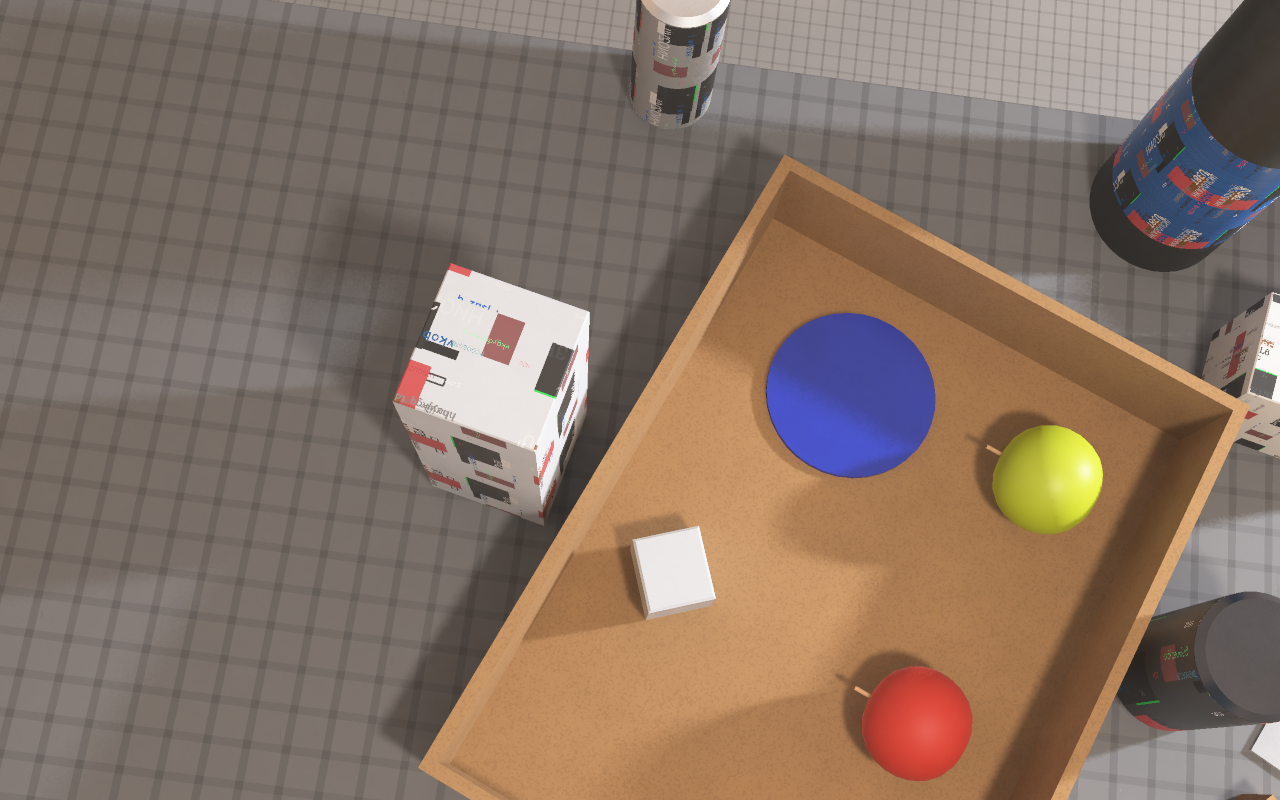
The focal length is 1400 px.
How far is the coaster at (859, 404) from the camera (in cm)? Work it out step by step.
True size ~ 10.3 cm
Opposite edges: (790, 335), (910, 455)
Apparent size = sqrt((910 - 790)**2 + (455 - 335)**2) = 170 px
Depth = focal length * true size / apparent size = 1400 * 10.3 / 170 = 84.8 cm
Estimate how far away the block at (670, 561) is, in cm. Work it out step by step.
True size ~ 4.5 cm
Opposite edges: (664, 533), (681, 611)
Apparent size = sqrt((681 - 664)**2 + (611 - 533)**2) = 80 px
Depth = focal length * true size / apparent size = 1400 * 4.5 / 80 = 78.8 cm
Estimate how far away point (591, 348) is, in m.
0.859
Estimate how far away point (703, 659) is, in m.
0.809
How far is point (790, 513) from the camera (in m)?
0.834
